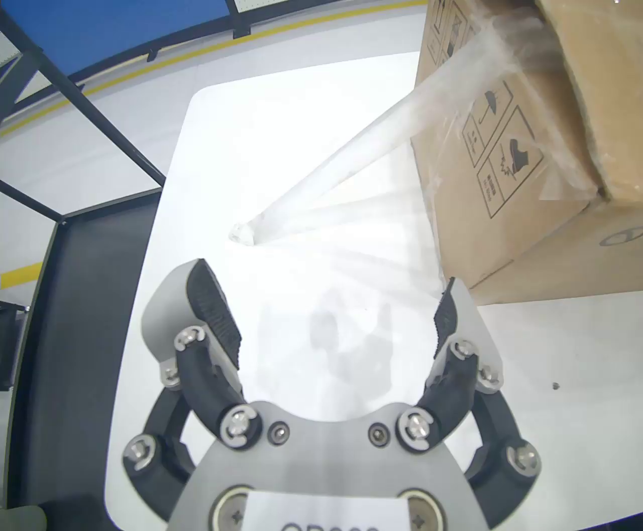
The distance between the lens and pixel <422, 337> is 0.216 m.
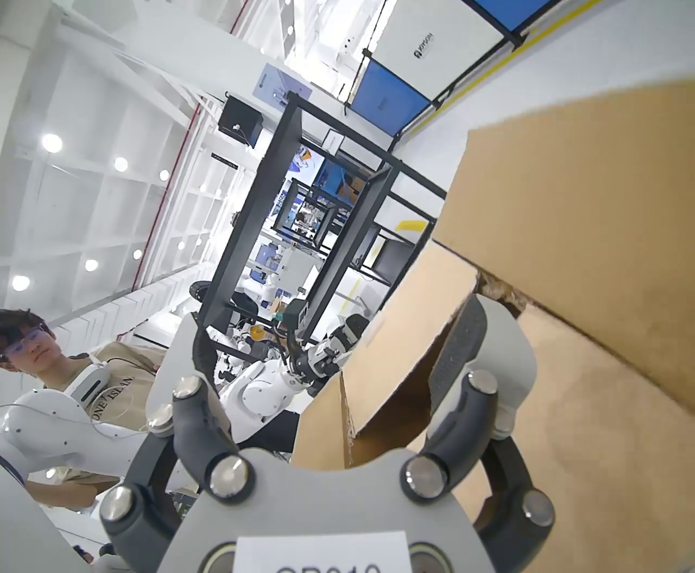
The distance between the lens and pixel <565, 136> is 0.160 m.
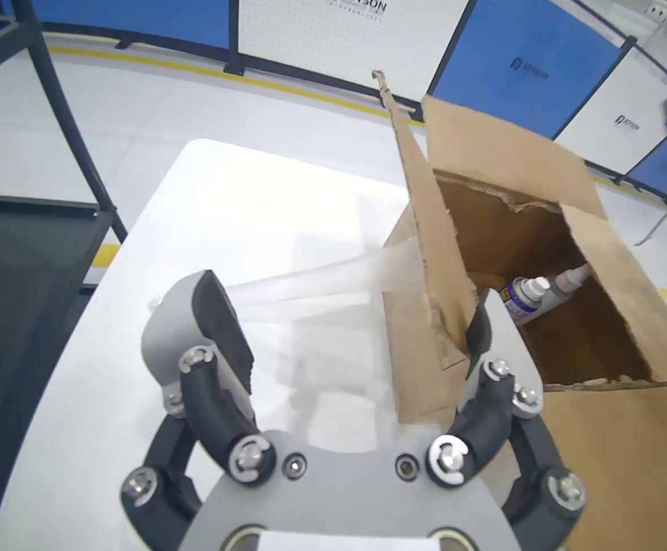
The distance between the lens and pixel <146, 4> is 1.683 m.
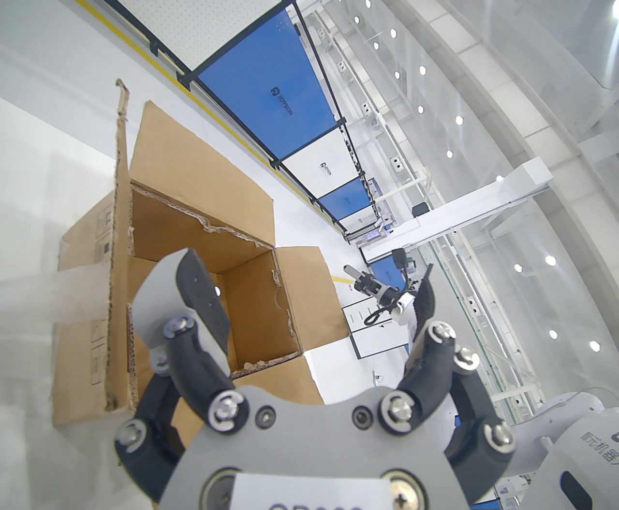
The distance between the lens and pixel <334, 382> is 2.253 m.
